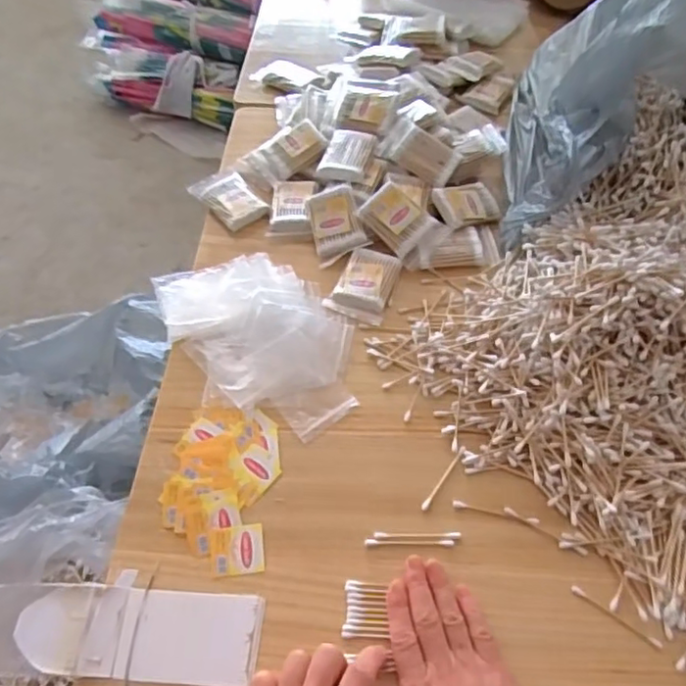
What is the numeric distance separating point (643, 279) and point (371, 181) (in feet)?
1.026

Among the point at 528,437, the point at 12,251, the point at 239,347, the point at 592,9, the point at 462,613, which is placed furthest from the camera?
the point at 12,251

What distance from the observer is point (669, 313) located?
50.4 cm

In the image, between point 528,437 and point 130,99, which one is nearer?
point 528,437

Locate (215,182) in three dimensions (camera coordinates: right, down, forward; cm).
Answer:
(-15.0, -18.8, 71.1)

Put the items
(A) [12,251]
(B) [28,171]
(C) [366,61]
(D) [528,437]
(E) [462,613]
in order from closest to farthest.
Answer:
1. (E) [462,613]
2. (D) [528,437]
3. (C) [366,61]
4. (A) [12,251]
5. (B) [28,171]

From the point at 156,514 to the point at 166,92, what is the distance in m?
1.349

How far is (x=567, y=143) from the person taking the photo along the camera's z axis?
0.575m

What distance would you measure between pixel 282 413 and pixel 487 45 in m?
0.666

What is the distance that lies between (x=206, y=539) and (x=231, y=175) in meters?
0.423

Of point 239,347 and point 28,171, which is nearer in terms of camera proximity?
point 239,347

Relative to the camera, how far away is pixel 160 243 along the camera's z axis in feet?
4.564

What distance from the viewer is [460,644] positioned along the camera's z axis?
1.398ft

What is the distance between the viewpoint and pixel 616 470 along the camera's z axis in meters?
0.485

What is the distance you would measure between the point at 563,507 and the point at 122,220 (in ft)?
3.908

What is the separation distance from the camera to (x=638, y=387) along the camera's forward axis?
51.0 cm

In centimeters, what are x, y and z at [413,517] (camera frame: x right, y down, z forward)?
(5.7, 14.3, 49.4)

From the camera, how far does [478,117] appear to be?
77.9 centimetres

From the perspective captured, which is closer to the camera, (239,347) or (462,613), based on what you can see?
(462,613)

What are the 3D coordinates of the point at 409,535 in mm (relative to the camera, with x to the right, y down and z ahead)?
(53, 154, 485)

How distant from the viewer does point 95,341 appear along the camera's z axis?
3.452 ft

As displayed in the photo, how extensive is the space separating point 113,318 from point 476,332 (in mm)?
690

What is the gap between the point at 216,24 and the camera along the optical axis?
5.073ft
